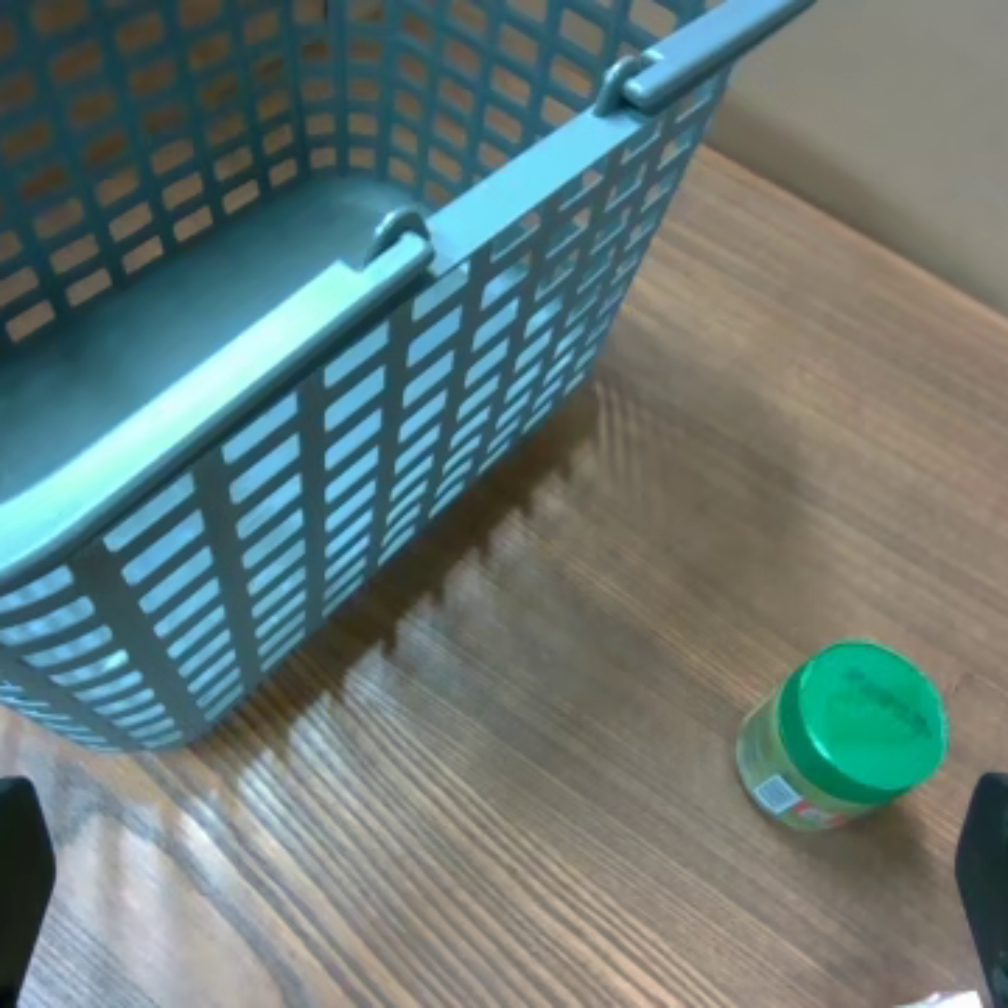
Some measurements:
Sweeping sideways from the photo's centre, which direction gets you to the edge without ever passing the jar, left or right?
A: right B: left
B
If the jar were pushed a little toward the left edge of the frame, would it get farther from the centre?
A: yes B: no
B
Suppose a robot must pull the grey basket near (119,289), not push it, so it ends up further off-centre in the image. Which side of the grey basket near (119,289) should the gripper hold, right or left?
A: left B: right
A
